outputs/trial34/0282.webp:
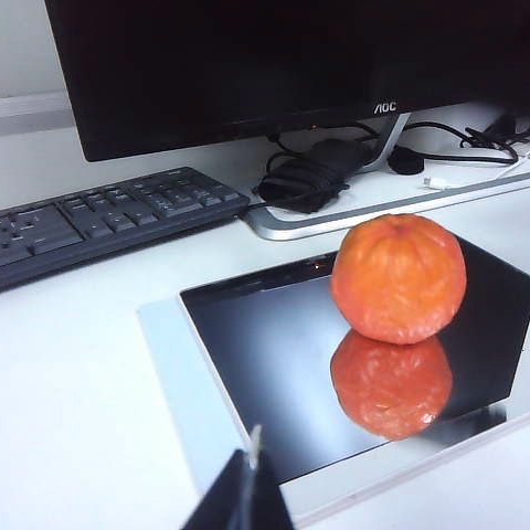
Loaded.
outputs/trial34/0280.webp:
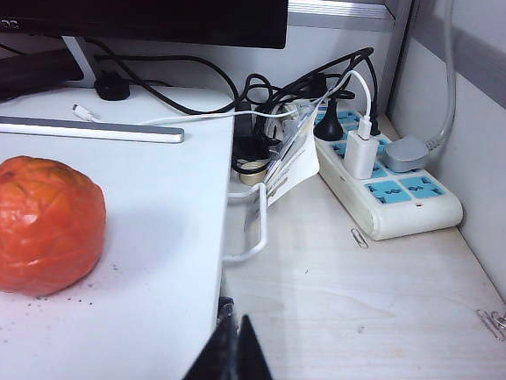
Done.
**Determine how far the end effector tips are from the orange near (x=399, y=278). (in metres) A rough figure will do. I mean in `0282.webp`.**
The separation between the fingertips and the orange near (x=399, y=278) measures 0.18 m.

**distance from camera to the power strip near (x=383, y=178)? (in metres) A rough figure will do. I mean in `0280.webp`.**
The distance from the camera to the power strip near (x=383, y=178) is 0.41 m.

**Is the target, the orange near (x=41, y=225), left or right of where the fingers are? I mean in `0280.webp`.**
To grasp the orange near (x=41, y=225), the jaws have to slide left.

